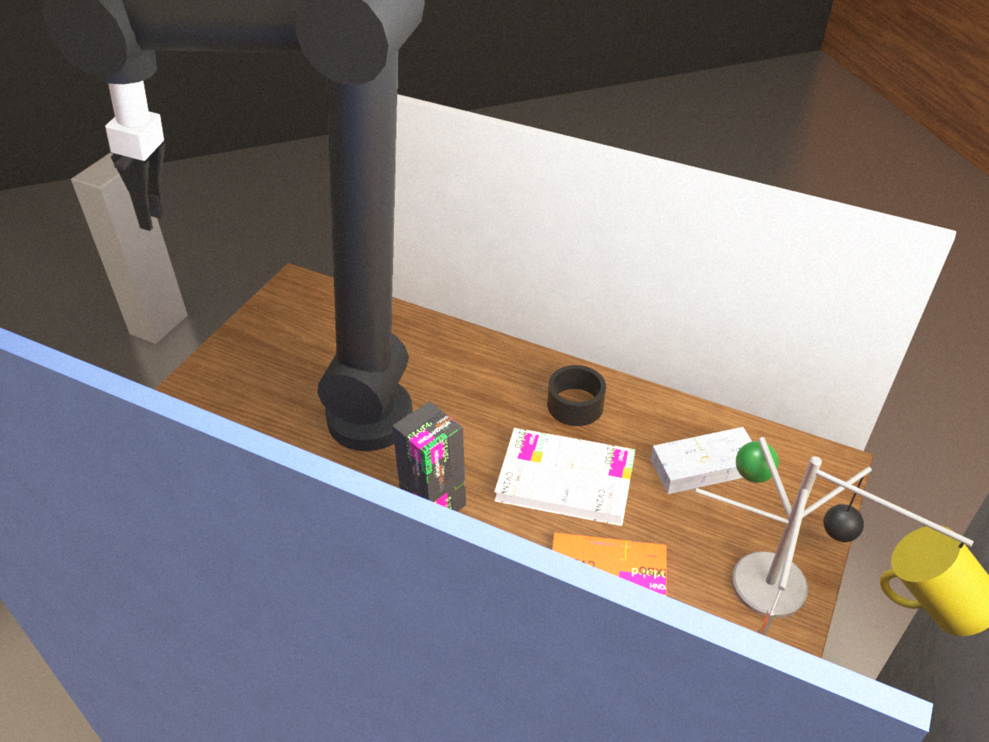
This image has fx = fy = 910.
The camera is separated from the mug located at (x=940, y=581) by 0.99 meters.
The camera is separated from the box located at (x=431, y=457) by 1.23 meters.
The camera is separated from the ball located at (x=754, y=462) by 1.21 meters.
